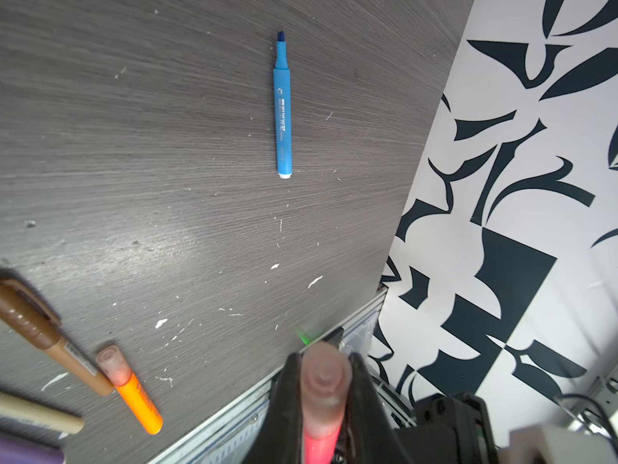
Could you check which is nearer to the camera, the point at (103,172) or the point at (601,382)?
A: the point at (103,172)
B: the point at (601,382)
A
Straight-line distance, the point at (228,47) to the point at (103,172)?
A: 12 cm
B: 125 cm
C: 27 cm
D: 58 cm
A
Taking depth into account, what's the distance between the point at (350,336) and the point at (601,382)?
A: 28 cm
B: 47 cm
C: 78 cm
B
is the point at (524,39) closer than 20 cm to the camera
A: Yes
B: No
B
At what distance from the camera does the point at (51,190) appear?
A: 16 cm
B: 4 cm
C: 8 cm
A
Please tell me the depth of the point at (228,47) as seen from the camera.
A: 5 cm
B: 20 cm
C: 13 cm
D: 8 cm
B
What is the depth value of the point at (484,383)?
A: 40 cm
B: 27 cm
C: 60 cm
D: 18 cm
C
